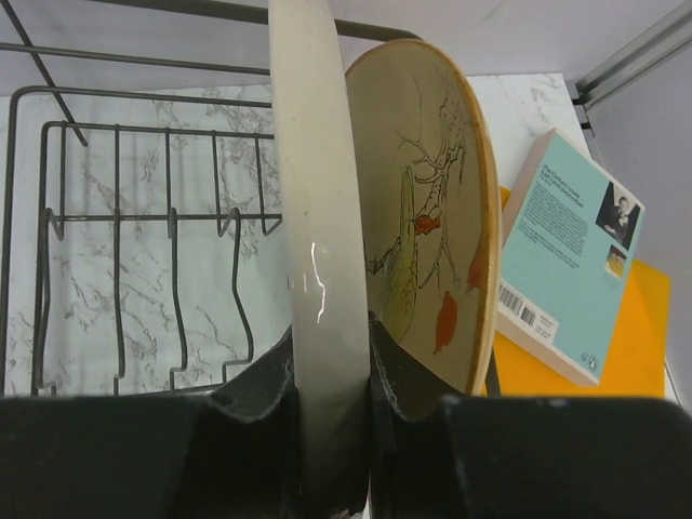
Input: Is the surface at x=446, y=238 nearer the camera than the surface at x=294, y=195 is?
1) Yes 2) No
Output: 2) No
Input: Which is at a greater distance from the camera, the surface at x=555, y=174 or the surface at x=93, y=181?
1) the surface at x=93, y=181 2) the surface at x=555, y=174
Output: 2) the surface at x=555, y=174
Input: Note to self: check how much farther the surface at x=147, y=156 is from the camera than the surface at x=573, y=497.
1) 27 centimeters 2) 55 centimeters 3) 39 centimeters
Output: 1) 27 centimeters
